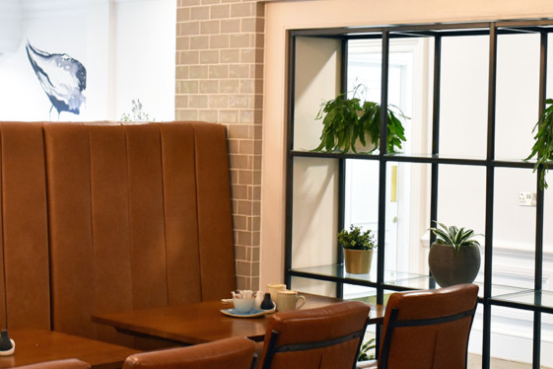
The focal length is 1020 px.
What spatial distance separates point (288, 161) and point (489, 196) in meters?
1.14

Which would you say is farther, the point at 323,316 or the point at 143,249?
the point at 143,249

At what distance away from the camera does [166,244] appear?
5.17 meters

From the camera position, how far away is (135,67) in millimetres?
10479

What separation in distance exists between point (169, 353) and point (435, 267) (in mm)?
2167

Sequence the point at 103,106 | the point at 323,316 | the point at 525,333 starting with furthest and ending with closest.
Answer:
the point at 103,106, the point at 525,333, the point at 323,316

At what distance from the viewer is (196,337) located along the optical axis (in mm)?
3909

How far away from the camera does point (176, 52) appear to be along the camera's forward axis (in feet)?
18.6

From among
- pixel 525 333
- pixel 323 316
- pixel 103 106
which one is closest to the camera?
pixel 323 316

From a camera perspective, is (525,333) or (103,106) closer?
(525,333)

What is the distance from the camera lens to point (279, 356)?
11.9ft

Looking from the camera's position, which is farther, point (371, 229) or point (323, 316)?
point (371, 229)

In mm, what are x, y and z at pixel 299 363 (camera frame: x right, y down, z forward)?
(81, 643, 3696)

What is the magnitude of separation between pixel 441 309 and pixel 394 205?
1.30 meters

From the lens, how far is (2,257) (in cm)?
450

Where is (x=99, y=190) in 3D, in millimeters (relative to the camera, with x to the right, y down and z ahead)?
(-852, 31, 4858)

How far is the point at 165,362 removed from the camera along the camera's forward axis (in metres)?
2.90

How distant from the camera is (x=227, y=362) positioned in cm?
306

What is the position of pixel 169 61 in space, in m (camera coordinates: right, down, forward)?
(-1.08, -1.24, 10.18)

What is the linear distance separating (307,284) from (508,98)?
1569 mm

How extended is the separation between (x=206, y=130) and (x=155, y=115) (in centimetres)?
504

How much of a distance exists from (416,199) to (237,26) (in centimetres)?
135

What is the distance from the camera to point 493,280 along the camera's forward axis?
530cm
